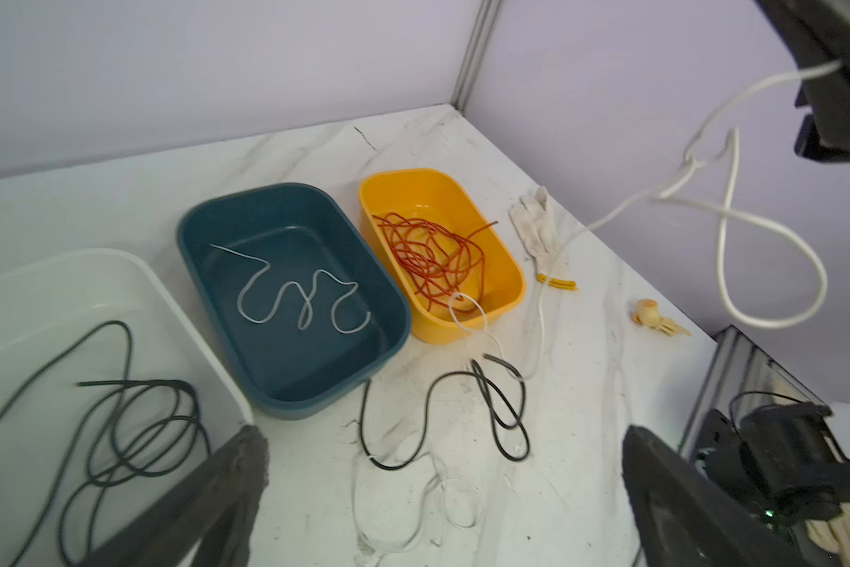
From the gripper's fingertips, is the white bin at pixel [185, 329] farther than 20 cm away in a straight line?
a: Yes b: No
a: Yes
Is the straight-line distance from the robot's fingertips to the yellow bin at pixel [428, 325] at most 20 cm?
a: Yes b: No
b: No
